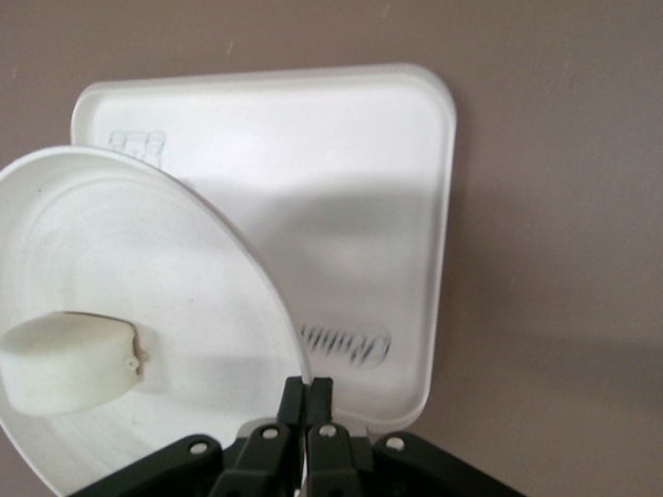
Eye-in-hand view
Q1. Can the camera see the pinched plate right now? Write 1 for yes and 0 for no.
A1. 1

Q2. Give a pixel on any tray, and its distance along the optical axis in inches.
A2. column 355, row 207, 10.2in

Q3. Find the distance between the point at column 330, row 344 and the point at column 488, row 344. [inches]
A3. Between the point at column 330, row 344 and the point at column 488, row 344, the distance is 4.0in.

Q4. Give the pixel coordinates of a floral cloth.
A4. I can't spot any floral cloth.

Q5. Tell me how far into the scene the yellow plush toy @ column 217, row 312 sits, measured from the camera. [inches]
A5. I don't see any yellow plush toy in this image.

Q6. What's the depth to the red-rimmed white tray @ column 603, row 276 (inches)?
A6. I can't tell, because I don't see any red-rimmed white tray.

